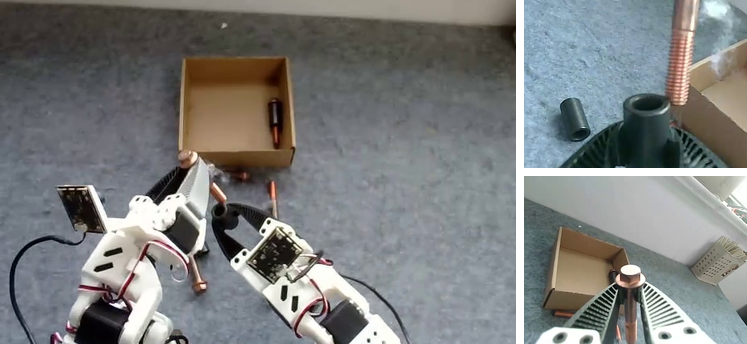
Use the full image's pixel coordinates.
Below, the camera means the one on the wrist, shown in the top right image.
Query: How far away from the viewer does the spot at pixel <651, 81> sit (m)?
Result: About 0.309 m.
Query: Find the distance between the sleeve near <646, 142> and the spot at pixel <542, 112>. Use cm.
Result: About 16.7 cm.
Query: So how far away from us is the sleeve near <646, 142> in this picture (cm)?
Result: About 10.8 cm.
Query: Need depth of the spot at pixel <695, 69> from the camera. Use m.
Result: About 0.258 m.
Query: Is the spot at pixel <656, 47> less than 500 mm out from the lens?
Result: Yep.
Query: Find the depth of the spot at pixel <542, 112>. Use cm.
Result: About 25.3 cm.
